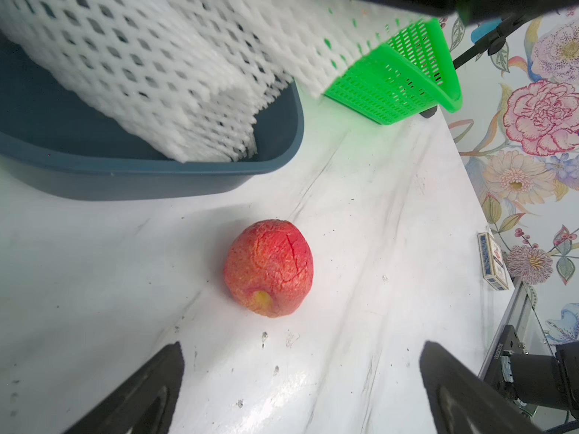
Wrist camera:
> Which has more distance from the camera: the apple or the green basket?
The green basket is the farther one.
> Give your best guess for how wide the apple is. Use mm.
Best guess: 50 mm.
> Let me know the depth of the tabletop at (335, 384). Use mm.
About 201 mm from the camera.
